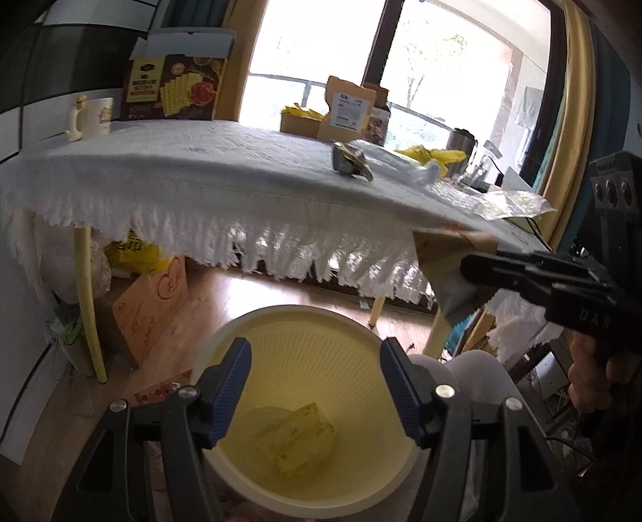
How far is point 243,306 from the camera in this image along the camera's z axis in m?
1.056

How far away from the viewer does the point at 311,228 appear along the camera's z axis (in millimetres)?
260

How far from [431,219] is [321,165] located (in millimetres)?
151

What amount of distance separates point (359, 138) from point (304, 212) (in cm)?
47.6

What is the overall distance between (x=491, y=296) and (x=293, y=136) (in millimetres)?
576

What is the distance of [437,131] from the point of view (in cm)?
209.6

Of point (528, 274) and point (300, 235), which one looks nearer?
point (528, 274)

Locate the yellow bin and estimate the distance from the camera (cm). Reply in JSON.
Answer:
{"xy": [252, 329], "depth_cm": 26.2}

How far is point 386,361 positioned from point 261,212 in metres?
0.196

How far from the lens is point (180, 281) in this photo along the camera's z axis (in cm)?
87.9

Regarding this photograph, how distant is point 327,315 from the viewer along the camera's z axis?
0.299 metres

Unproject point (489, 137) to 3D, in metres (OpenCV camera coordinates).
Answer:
(1.640, -1.229, 1.848)

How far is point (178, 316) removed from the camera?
88.4cm

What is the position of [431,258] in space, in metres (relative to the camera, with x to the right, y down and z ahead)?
(0.078, -0.002, 0.167)

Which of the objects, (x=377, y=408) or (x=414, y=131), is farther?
(x=414, y=131)

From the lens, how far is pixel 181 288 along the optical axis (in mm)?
903

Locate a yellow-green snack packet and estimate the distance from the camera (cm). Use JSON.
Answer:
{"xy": [297, 436], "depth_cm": 28.2}

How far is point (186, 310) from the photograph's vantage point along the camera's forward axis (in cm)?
92.5

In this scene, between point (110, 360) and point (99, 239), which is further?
point (110, 360)
